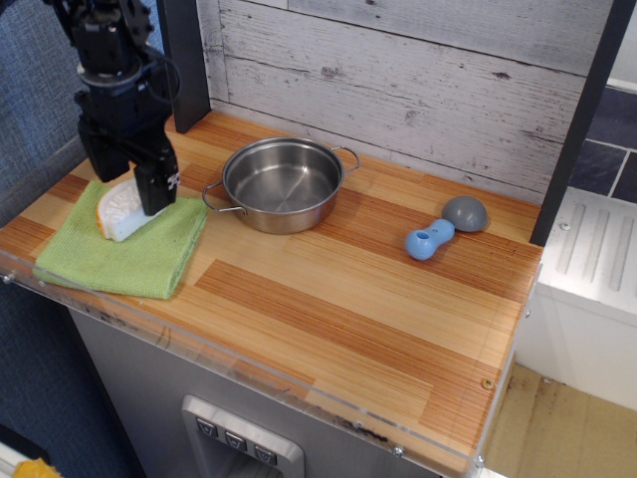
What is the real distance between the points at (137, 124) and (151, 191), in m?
0.047
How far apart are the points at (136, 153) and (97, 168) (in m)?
0.056
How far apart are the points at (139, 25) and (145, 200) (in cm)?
12.4
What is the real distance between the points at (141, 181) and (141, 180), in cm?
0.1
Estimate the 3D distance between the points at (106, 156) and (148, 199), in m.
0.063
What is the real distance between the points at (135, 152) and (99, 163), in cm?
5.0
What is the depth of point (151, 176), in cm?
41.8
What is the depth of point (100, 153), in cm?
46.0
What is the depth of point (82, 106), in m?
0.436
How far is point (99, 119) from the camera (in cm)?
42.1
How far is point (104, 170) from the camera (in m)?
0.472
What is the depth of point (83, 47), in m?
0.371
